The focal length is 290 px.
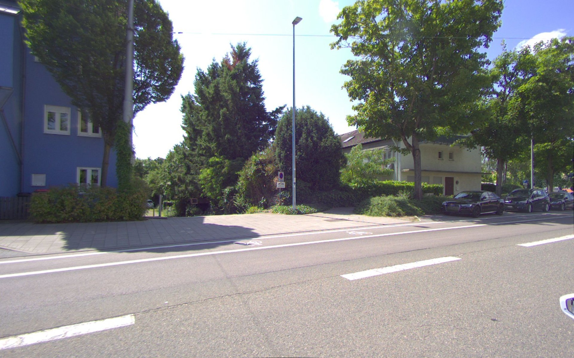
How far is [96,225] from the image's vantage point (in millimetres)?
10216

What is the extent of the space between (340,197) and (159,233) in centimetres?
1333

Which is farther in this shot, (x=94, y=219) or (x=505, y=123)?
(x=505, y=123)

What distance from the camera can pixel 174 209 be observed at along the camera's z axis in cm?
4387

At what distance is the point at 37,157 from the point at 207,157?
14.7 metres

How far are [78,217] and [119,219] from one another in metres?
1.35

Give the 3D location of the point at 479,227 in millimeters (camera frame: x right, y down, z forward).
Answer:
(6867, 1621, 10641)

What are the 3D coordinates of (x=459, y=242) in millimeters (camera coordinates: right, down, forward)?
(4403, 1515, 7603)

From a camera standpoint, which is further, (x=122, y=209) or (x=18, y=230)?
(x=122, y=209)

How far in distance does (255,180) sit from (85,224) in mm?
12730

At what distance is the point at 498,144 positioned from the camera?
25.2 m

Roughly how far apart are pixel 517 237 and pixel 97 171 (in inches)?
679

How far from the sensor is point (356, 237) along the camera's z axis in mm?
8581

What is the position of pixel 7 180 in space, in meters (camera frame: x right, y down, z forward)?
(-11.49, -0.04, 11.98)

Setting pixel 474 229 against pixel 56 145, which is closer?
pixel 474 229

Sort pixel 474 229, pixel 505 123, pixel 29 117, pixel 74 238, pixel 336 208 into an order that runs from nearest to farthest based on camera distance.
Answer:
pixel 74 238 < pixel 474 229 < pixel 29 117 < pixel 336 208 < pixel 505 123

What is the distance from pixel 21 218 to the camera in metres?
10.8

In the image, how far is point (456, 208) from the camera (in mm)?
16694

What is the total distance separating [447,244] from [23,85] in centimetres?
1763

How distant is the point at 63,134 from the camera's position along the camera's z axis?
45.3 ft

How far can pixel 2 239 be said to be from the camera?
25.7 feet

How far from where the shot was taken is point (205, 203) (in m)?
41.8

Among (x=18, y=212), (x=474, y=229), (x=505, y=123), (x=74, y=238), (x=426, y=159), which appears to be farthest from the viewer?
(x=426, y=159)
